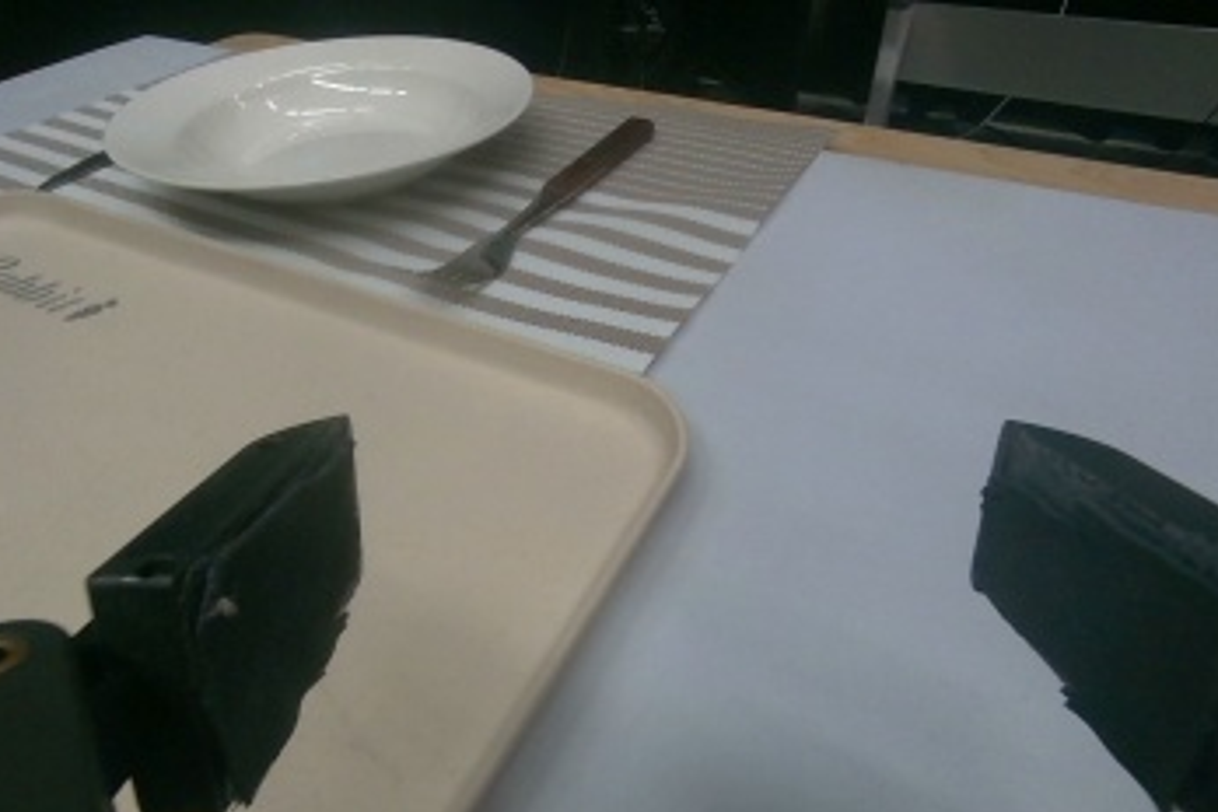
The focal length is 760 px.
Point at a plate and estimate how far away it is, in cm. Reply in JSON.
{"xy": [320, 120], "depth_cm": 44.2}
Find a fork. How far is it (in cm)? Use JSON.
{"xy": [481, 264], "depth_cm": 32.8}
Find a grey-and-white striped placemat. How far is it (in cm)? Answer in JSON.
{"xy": [624, 260], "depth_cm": 32.9}
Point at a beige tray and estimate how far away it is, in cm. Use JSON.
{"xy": [43, 421], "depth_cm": 25.8}
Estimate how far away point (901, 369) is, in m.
0.27
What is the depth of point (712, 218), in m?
0.35
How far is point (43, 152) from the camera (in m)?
0.44
